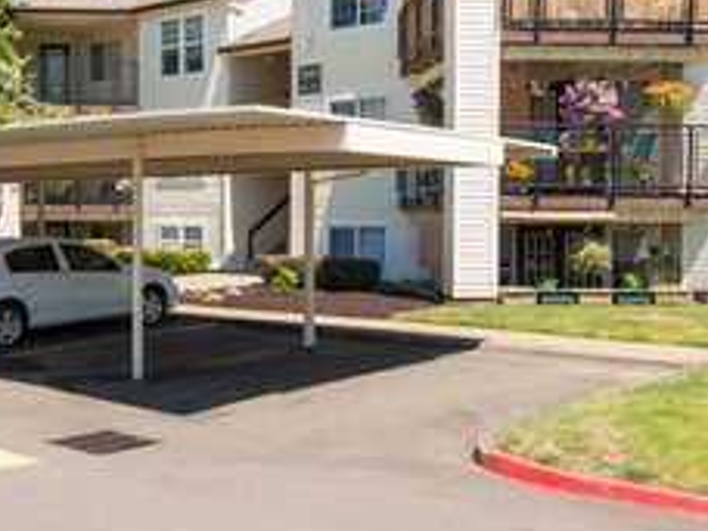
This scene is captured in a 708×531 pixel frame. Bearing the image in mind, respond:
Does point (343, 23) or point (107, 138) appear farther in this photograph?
point (343, 23)

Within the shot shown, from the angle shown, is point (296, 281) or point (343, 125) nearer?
point (343, 125)

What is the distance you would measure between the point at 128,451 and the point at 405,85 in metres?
17.5

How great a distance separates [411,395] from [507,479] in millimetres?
3583

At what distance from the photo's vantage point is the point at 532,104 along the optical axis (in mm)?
24274

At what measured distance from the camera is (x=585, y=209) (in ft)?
71.9

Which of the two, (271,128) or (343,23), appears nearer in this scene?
(271,128)

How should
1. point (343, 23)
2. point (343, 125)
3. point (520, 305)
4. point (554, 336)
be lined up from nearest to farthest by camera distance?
1. point (343, 125)
2. point (554, 336)
3. point (520, 305)
4. point (343, 23)

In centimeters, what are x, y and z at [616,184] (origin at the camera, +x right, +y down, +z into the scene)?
(501, -159, 2203)

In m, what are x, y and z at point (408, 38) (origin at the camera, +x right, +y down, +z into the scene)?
(1.18, -5.13, 24.94)

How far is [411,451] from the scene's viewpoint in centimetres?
997

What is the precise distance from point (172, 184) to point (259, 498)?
23.8 metres

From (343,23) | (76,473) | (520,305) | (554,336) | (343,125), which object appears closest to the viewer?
(76,473)

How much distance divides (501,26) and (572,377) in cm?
979

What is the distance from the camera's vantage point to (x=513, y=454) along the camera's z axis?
372 inches

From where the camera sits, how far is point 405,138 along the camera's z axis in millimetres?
12623

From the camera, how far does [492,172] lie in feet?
70.9

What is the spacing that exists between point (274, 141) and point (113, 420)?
353cm

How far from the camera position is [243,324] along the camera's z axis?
1932cm

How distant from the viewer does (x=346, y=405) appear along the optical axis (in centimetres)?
1207

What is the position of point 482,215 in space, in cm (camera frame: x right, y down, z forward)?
(246, -100, 2196)

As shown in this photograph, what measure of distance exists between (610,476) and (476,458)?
1.28 metres

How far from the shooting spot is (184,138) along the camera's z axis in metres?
12.7
